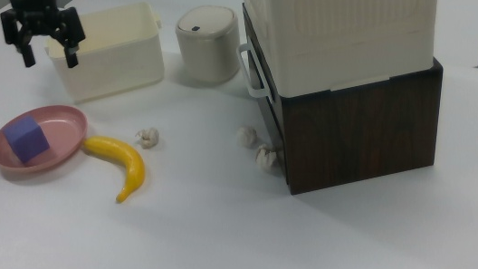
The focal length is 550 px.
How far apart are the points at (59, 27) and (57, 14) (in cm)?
3.8
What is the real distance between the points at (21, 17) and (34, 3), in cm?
6.2
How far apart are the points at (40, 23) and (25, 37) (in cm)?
5.6
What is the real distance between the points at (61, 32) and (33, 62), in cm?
10.4
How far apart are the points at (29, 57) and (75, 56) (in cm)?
10.0
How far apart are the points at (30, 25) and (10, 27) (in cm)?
4.8
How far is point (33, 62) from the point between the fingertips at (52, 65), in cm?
4.4
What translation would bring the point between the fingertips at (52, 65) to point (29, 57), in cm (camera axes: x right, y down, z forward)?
-4.4, -1.5, 0.9
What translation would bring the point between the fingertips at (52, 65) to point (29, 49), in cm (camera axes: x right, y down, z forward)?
-4.3, -2.9, 0.8
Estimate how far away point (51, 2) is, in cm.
92.1
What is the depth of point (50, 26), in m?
0.932
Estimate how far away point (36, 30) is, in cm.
94.5
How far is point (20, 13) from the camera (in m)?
0.942
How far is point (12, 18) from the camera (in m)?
0.962
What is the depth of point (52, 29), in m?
0.938
